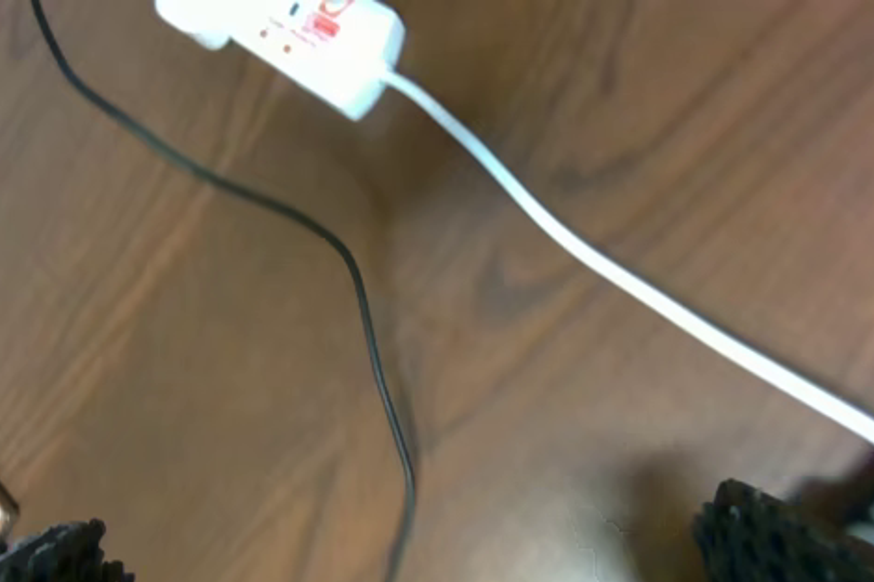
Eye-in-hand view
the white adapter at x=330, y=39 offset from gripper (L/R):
left: 3.2cm
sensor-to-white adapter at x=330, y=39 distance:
35.5cm
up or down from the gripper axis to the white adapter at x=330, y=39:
up
